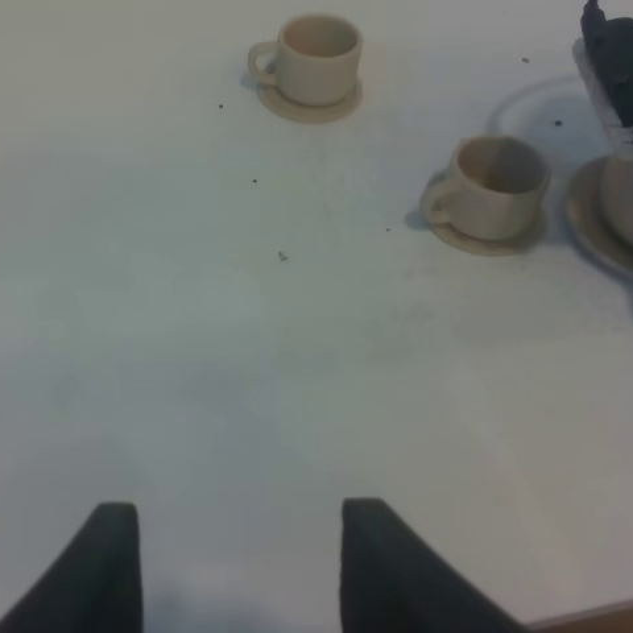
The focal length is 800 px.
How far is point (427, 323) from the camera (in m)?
0.436
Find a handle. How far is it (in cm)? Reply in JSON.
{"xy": [438, 191], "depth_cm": 46.2}
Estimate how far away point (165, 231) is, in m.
0.480
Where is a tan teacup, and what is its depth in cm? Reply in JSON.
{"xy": [318, 46], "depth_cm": 56.2}
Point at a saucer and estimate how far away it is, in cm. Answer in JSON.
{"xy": [594, 236], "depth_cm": 47.5}
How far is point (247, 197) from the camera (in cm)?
50.1
